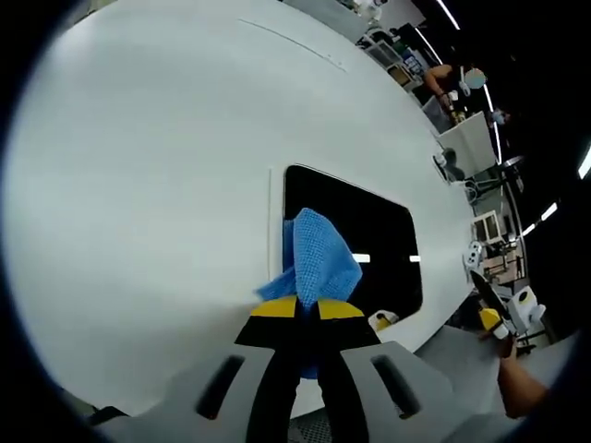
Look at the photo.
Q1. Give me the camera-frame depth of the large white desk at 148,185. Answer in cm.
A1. 10.2 centimetres

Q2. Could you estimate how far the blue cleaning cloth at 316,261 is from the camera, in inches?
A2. 5.1 inches

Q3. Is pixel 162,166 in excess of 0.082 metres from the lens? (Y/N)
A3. Y

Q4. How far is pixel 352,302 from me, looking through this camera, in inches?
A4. 6.6 inches

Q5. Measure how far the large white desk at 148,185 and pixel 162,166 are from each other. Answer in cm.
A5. 1.7 centimetres

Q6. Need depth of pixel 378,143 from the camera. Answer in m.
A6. 0.311 metres

